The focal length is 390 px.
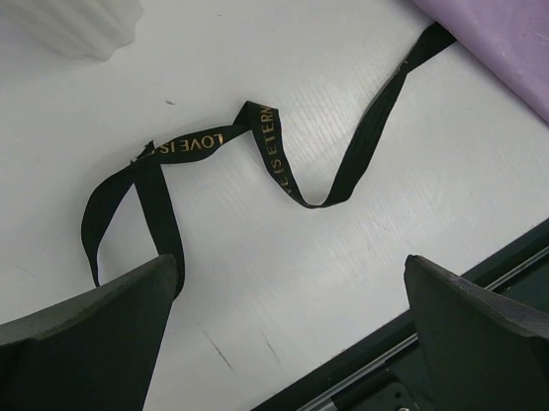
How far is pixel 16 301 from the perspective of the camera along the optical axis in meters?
0.33

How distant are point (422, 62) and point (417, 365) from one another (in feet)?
0.93

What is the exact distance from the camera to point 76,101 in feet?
1.03

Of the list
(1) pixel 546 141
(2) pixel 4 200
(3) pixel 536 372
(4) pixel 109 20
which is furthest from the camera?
(1) pixel 546 141

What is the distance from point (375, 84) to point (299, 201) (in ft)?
0.40

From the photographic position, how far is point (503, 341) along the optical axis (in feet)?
0.25

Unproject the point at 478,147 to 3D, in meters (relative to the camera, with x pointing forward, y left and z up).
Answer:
(0.348, -0.187, 0.053)

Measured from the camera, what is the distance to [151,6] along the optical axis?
0.31 metres

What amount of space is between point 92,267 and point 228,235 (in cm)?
11.0

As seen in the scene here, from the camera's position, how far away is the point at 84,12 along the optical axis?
9.31 inches

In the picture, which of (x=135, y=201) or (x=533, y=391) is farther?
(x=135, y=201)

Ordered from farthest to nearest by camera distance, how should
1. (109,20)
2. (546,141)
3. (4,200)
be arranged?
(546,141) > (4,200) > (109,20)

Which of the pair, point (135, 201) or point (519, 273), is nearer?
point (135, 201)

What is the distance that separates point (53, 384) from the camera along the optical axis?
0.08 m

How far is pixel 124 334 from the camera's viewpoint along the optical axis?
105 mm

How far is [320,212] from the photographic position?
343 millimetres

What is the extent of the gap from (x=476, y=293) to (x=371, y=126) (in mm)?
258

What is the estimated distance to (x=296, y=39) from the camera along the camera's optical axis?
1.060 ft

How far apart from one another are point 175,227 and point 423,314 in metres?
0.25

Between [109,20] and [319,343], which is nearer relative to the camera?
[109,20]

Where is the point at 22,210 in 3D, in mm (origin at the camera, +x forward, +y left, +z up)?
(321, 204, -5)

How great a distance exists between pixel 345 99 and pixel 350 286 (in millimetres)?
167

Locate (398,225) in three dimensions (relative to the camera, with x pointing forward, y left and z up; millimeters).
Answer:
(351, -114, -19)
